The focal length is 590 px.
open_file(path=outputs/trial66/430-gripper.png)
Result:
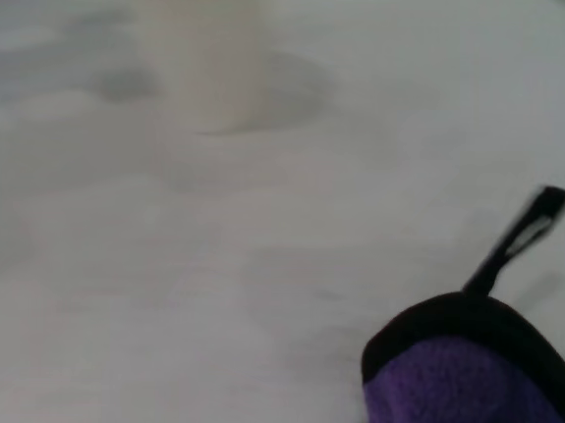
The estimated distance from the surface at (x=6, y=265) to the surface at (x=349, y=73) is 22.4 centimetres.
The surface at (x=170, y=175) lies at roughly 32.1 centimetres from the camera.
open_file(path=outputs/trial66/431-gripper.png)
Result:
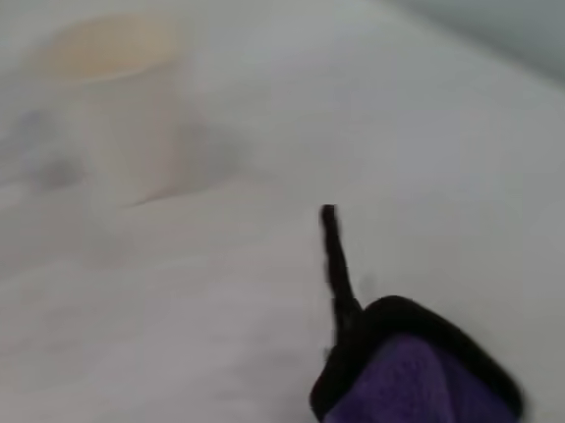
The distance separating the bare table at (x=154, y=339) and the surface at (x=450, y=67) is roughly 28.5 centimetres.
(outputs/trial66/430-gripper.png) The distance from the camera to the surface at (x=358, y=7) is 42.2 centimetres.
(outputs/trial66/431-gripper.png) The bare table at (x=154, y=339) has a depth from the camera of 28.5 centimetres.
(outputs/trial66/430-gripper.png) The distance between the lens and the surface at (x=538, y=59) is 37.5 centimetres.
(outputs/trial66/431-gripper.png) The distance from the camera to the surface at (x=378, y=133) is 37.9 centimetres.
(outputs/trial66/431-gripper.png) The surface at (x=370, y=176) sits 35.1 centimetres from the camera.
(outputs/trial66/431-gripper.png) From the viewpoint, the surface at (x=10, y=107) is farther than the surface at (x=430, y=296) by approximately 16.9 centimetres.
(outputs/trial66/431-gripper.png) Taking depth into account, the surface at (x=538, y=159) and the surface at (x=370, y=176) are 9.9 centimetres apart.
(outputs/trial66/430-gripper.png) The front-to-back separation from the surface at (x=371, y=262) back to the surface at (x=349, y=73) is 9.5 centimetres.
